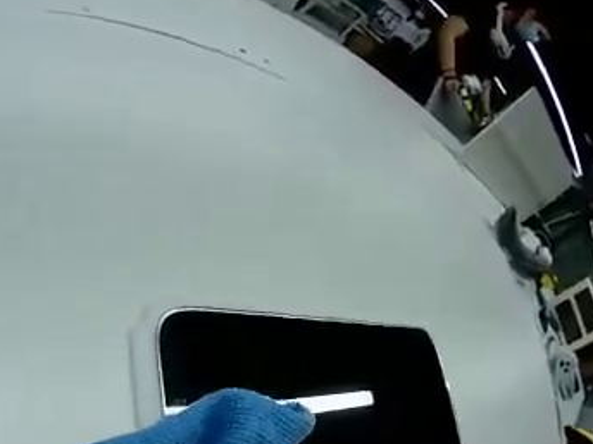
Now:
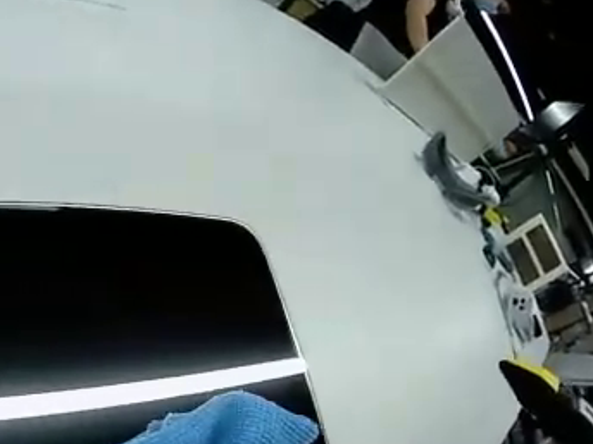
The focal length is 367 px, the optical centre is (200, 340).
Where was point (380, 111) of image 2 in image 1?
[460, 180]
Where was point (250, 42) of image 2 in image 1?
[372, 115]
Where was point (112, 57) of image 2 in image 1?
[309, 146]
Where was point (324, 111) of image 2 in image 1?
[435, 195]
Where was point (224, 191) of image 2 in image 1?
[409, 298]
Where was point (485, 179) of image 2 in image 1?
[542, 243]
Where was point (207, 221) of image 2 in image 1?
[409, 327]
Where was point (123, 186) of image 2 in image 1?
[364, 297]
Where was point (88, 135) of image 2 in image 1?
[332, 242]
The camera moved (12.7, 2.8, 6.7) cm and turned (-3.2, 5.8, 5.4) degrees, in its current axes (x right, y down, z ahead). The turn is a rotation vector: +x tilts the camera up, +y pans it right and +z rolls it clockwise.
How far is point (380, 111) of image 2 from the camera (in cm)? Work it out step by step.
Match in image 1: (460, 180)
Lens distortion: too large to triangulate
Depth by eye: about 62.8 cm
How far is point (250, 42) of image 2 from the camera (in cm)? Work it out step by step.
Match in image 1: (372, 115)
Lens distortion: too large to triangulate
Depth by eye: about 42.2 cm
